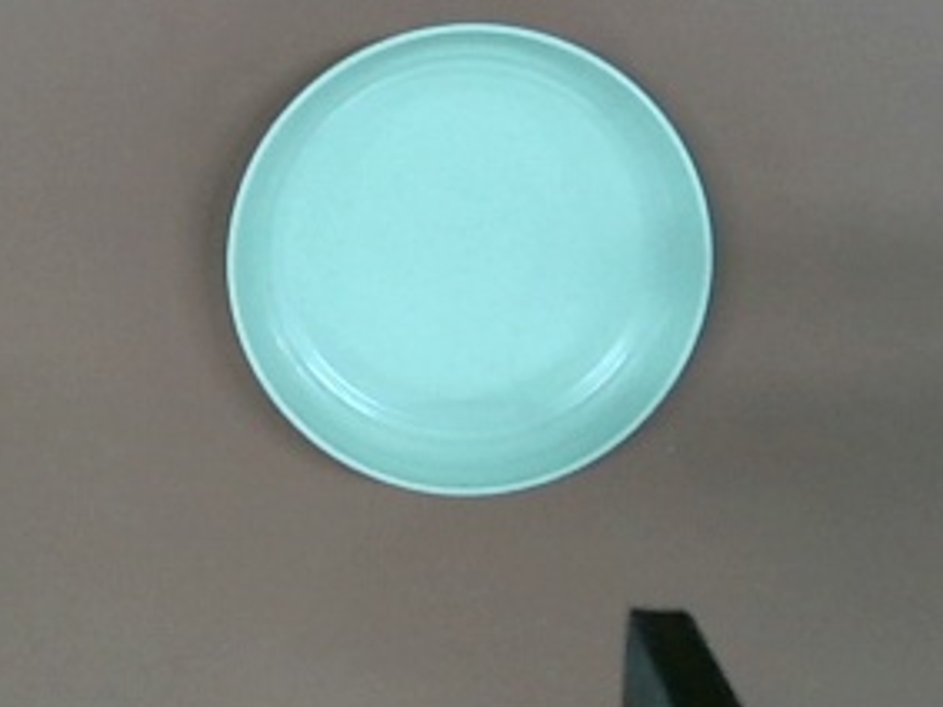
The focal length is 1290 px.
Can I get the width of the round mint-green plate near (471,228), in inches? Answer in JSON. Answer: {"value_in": 7.8}
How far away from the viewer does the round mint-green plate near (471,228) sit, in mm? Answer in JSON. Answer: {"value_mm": 546}
